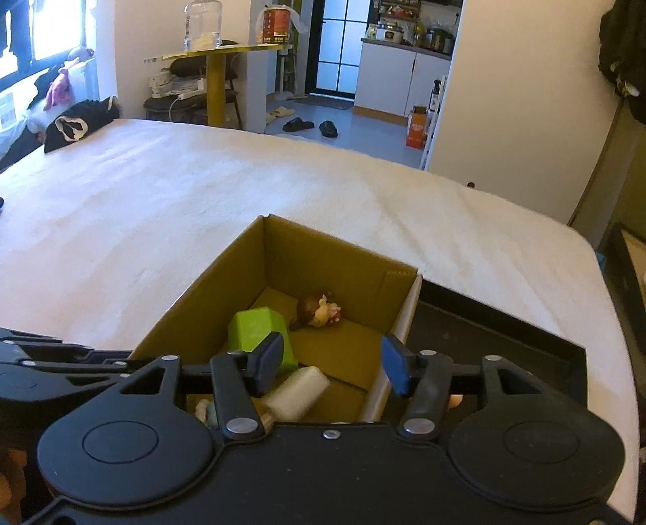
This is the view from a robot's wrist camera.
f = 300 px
Question: From this vantage point, how far off is pixel (513, 123)?
Answer: roughly 3.7 feet

Question: So how far away from us is pixel (380, 107) in this picture?
Answer: roughly 7.7 feet

Question: Is pixel (361, 34) at less than 5 feet from the camera? (yes/no)
Answer: no

Question: Range to pixel (132, 65)?
Answer: roughly 3.4 feet

Question: In this picture, how far from the camera is pixel (227, 97)?
Answer: roughly 4.5 feet

Question: Tell me the distance between the camera and pixel (542, 86).
Answer: roughly 3.1 feet

Question: depth of pixel (517, 161)
Answer: roughly 4.0 feet

